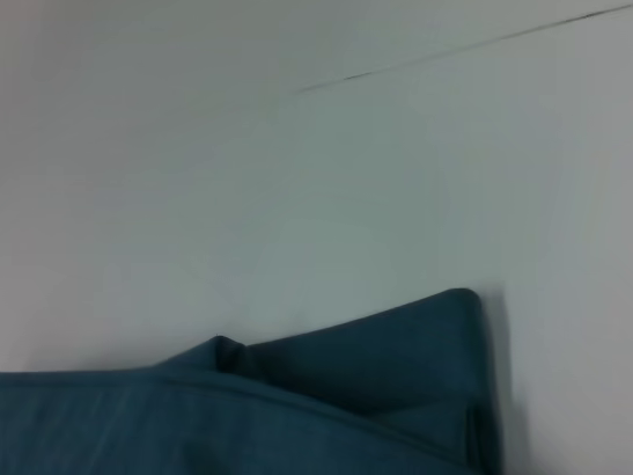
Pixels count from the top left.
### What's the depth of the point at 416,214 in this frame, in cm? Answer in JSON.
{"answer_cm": 28.9}

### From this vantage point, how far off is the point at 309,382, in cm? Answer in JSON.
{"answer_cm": 26.7}

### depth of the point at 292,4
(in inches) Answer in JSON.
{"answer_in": 16.9}

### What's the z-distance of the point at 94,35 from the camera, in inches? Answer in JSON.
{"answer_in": 22.3}

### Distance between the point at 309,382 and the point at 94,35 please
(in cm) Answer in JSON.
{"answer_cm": 40.8}

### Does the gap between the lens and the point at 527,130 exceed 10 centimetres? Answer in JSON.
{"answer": true}

